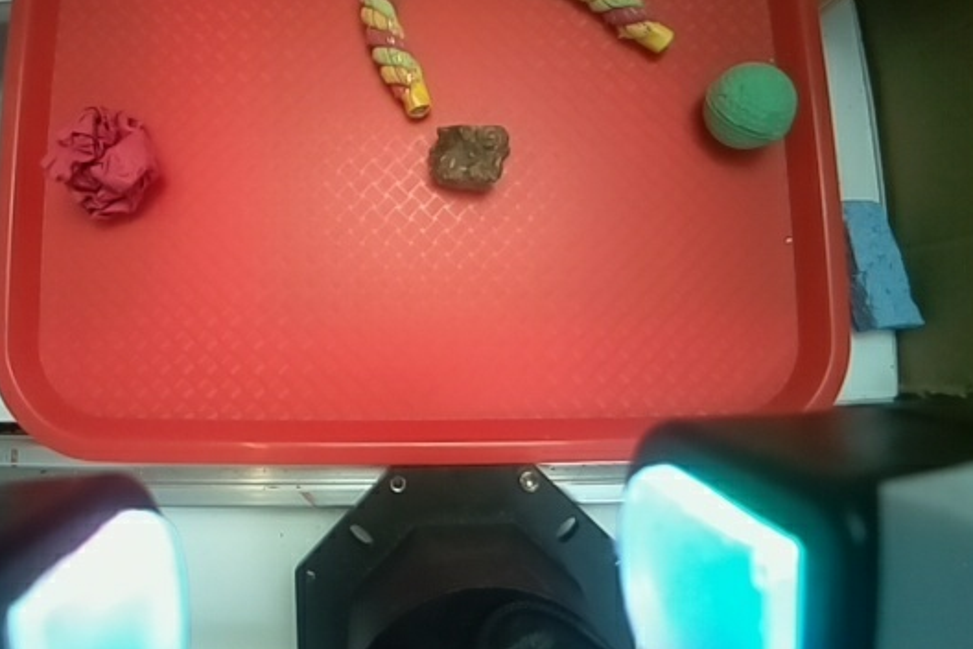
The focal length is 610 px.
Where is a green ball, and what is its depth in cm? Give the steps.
Position in the image: (749, 102)
Edge pixels: (704, 105), (797, 105)
Span in pixels = 797 - 704 = 93 px
Physical span ≈ 4.2 cm
Distance from the camera = focal length · physical span / span in pixels = 610 · 4.2 / 93 = 27.5 cm
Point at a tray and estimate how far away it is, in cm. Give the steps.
Position in the image: (400, 343)
Edge pixels: (0, 162), (833, 162)
Span in pixels = 833 - 0 = 833 px
Physical span ≈ 41.4 cm
Distance from the camera = focal length · physical span / span in pixels = 610 · 41.4 / 833 = 30.3 cm
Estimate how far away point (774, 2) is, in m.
0.314
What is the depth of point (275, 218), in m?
0.301
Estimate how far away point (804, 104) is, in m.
0.300
